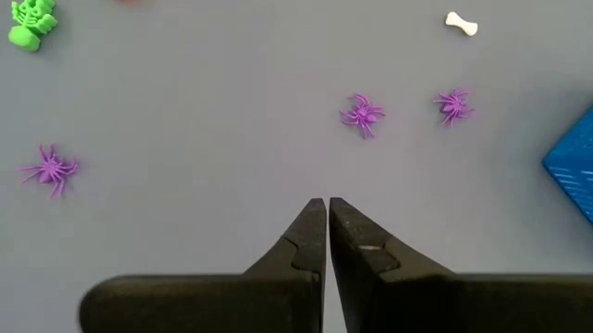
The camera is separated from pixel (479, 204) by 9.1 inches.
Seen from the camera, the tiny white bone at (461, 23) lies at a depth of 8.9 inches.
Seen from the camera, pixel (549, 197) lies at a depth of 9.5 inches.
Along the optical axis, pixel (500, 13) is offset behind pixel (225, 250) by 1.4 inches.
